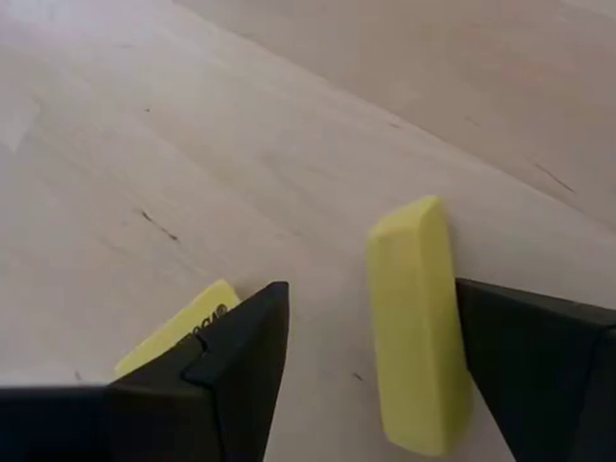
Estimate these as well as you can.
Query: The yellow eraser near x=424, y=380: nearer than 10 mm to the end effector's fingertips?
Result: No.
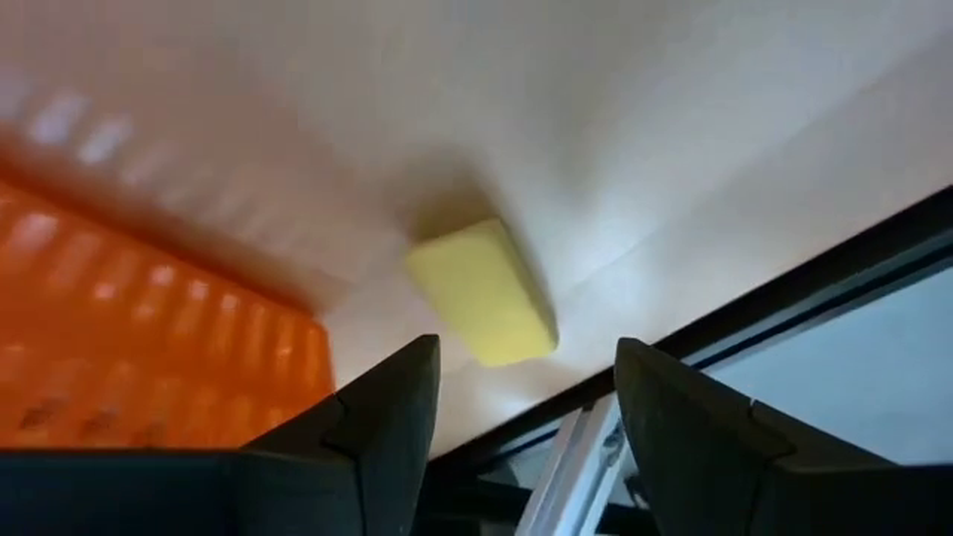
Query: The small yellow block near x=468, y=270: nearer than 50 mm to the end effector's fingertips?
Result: Yes.
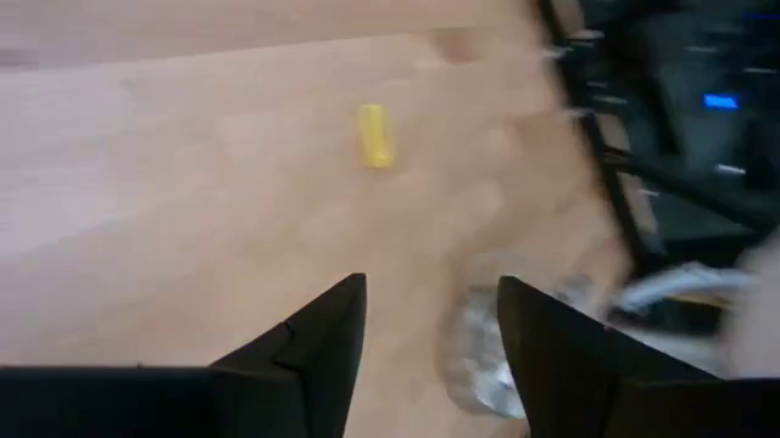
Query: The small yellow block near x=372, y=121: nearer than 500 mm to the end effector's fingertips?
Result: Yes.
